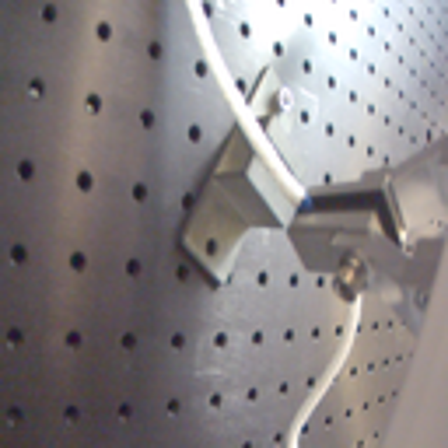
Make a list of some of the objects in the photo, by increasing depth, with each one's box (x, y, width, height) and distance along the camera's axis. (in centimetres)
1. metal bracket: [182, 70, 112, 214], 16.9 cm
2. metal screw: [276, 88, 18, 24], 19.5 cm

